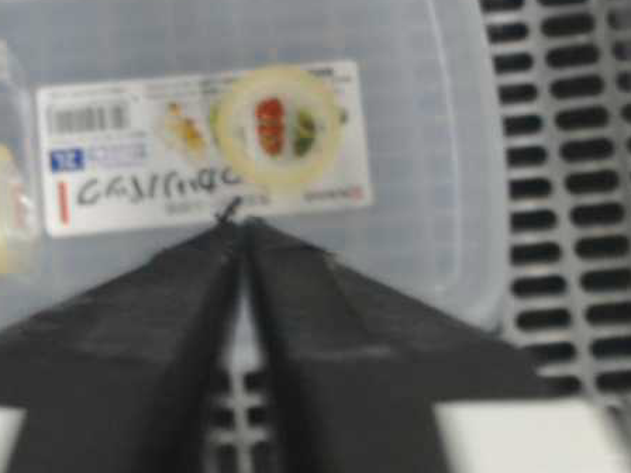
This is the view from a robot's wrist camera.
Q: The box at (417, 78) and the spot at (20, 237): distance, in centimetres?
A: About 14.8 centimetres.
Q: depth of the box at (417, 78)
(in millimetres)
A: About 320 millimetres.
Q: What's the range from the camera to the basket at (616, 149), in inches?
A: About 15.6 inches.
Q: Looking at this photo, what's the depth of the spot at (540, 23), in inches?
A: About 15.9 inches.
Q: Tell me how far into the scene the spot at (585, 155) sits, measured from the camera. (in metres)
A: About 0.401 metres.
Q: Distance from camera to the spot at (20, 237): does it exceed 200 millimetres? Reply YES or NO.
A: YES.
